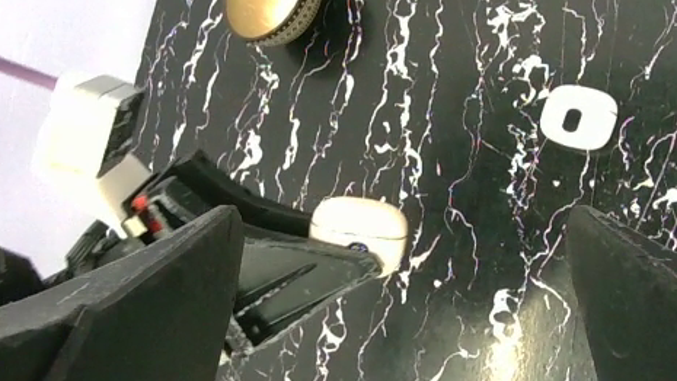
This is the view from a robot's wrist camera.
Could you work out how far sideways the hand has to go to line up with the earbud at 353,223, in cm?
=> 3 centimeters left.
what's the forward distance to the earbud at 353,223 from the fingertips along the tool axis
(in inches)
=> 3 inches.
